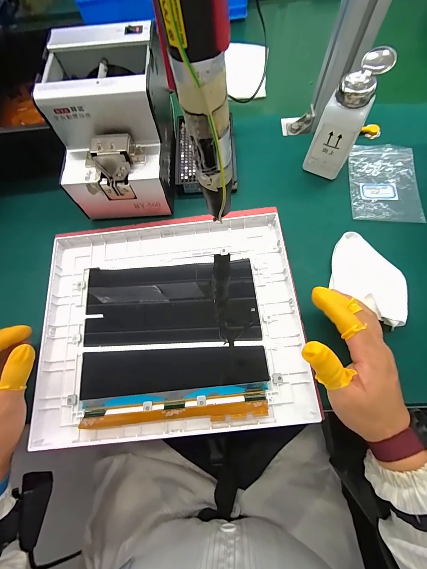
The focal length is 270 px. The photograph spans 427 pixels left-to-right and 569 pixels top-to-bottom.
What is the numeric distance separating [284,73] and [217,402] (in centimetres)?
81.8

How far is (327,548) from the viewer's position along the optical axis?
1.192 feet

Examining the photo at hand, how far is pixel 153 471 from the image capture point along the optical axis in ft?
1.466

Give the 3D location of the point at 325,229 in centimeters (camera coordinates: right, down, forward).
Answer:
(15.6, -7.6, 37.2)

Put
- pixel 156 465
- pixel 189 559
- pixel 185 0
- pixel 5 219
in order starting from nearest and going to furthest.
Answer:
pixel 185 0 < pixel 189 559 < pixel 156 465 < pixel 5 219

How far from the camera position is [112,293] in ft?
3.855

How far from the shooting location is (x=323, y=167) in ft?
1.244

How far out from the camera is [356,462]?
28.2cm

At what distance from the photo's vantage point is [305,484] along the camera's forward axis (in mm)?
416

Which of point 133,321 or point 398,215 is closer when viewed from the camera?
point 398,215

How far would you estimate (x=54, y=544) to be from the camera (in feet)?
2.011

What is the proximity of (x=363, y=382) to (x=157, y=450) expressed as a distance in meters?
0.397

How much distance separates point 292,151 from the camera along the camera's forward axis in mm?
423

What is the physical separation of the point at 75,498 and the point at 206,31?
0.902 metres

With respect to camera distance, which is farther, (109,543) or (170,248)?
(109,543)

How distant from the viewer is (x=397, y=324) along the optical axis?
30.1 cm

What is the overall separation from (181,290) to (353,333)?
3.205ft

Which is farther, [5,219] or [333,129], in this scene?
[5,219]

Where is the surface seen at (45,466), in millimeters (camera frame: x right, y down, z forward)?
(-403, 438, 640)

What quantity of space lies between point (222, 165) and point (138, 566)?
1.320 ft

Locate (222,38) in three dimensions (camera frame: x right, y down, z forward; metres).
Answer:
(0.005, -0.133, 0.144)

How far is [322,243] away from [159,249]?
223 millimetres

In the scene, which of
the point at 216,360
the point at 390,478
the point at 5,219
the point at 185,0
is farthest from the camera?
the point at 216,360
